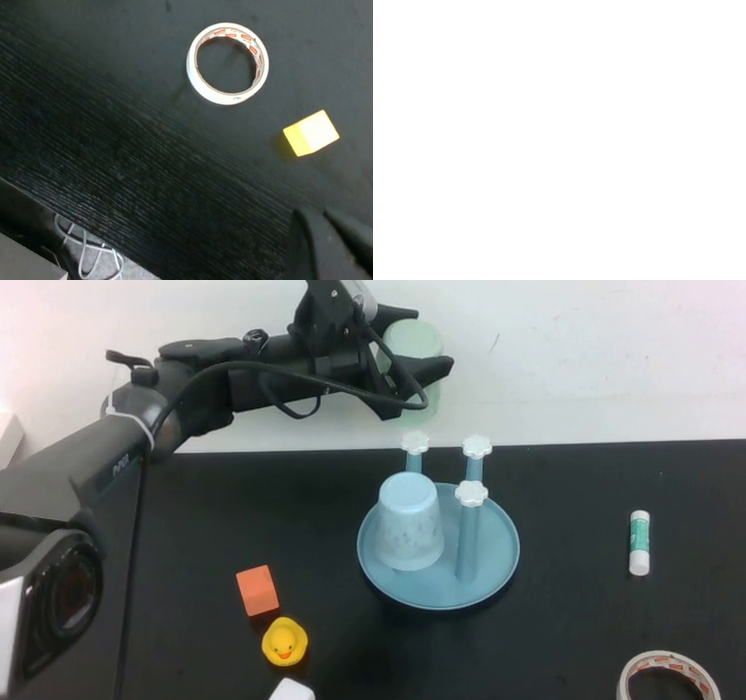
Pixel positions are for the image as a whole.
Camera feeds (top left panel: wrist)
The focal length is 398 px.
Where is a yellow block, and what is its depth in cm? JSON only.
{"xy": [311, 132], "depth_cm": 43.9}
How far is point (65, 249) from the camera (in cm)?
115.0
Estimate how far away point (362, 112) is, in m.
0.496
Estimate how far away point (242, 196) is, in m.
0.448
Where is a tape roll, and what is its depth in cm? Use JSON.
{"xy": [196, 71], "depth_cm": 44.7}
